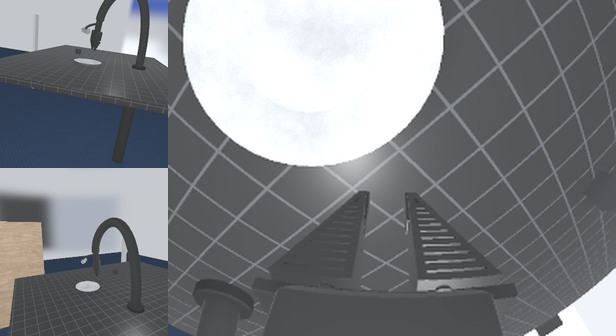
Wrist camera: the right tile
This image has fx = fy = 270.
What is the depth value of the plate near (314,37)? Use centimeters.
16.3 cm
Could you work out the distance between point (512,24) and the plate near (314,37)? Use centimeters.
15.5 cm
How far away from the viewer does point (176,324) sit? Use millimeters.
379 mm
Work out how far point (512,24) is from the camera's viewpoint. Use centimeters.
18.5 cm
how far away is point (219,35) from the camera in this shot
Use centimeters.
14.3 cm
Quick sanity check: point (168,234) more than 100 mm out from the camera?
Yes
